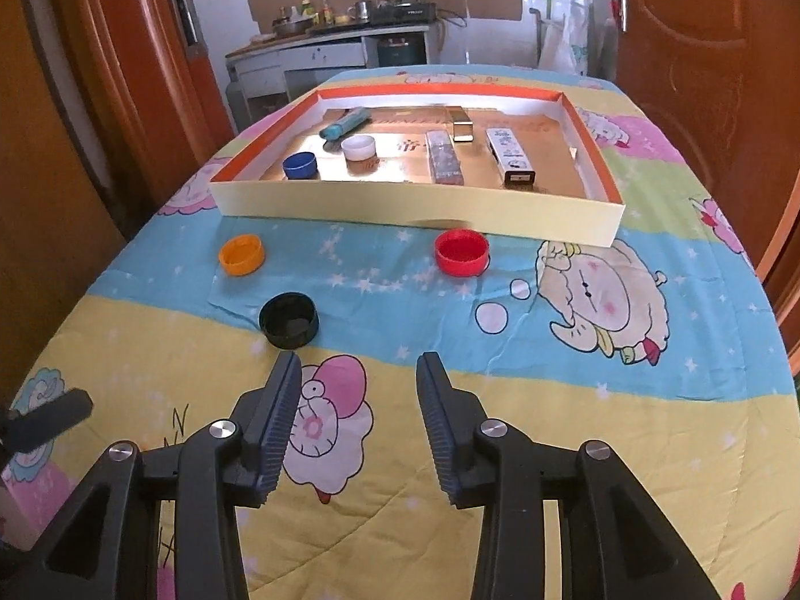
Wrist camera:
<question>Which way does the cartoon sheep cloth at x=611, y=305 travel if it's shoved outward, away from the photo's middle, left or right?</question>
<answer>Right.</answer>
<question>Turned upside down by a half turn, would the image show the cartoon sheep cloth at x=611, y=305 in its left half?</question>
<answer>Yes.</answer>
